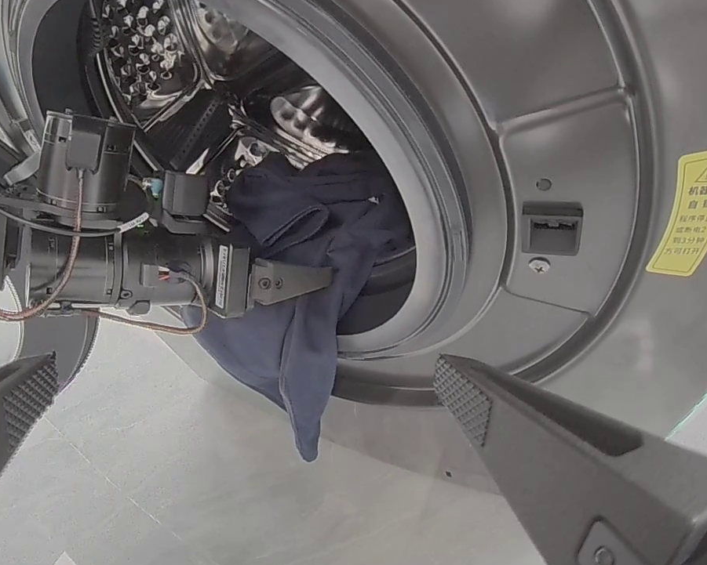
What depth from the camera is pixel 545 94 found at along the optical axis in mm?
111

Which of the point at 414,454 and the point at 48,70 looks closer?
the point at 48,70

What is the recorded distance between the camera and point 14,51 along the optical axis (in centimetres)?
17.1

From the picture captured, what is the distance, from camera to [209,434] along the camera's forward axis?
0.653 m

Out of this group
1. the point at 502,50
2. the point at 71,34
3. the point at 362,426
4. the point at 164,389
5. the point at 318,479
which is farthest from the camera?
the point at 164,389

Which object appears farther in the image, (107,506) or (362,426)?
(107,506)

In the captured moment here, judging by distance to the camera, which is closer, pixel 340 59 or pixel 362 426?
pixel 340 59

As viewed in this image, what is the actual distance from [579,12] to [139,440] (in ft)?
2.628

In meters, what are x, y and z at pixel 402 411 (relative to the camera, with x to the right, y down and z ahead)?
(0.044, 0.110, 0.363)

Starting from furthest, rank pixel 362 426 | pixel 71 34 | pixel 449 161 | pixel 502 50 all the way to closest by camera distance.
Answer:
pixel 362 426 > pixel 71 34 > pixel 449 161 > pixel 502 50

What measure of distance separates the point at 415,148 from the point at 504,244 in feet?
0.193

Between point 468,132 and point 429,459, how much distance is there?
0.423m

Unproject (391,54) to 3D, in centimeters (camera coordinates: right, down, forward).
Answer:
(1.5, -7.2, 11.9)

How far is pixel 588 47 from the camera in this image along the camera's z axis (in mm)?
93

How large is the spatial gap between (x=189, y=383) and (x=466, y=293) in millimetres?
646

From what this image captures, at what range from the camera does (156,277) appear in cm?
21.2

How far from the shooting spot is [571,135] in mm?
119

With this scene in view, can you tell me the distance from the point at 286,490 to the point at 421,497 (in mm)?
182

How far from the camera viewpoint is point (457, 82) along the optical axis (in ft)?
0.395

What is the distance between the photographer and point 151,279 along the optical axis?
0.690ft

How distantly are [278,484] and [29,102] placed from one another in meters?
0.578

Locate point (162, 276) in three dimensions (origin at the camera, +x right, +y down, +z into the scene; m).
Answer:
(-0.105, 0.000, 0.215)

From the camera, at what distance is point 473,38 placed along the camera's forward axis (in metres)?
0.105
